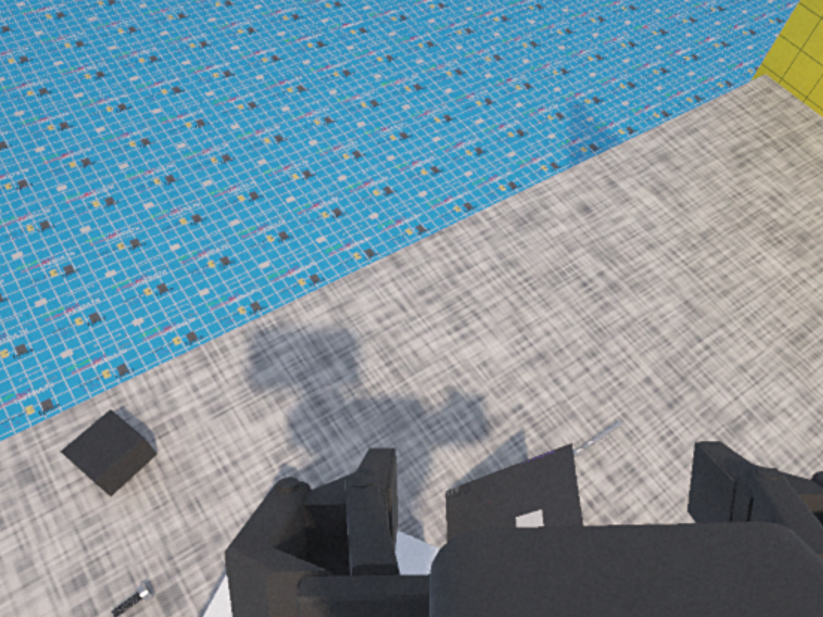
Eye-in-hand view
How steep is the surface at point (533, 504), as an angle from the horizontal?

Roughly 55°.

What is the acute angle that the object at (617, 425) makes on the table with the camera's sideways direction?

Roughly 34°.

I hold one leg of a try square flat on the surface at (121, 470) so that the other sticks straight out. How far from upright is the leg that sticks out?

Roughly 89°.

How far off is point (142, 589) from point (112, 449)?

Roughly 0.088 m.

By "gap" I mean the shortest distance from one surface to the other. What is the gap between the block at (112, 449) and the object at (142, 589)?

Roughly 0.064 m.

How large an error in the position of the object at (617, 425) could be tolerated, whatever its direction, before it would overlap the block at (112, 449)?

Roughly 0.277 m.

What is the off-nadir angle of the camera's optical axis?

Roughly 34°.

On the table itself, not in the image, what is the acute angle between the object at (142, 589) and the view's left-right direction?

Roughly 39°.

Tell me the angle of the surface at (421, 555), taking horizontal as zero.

Roughly 0°.

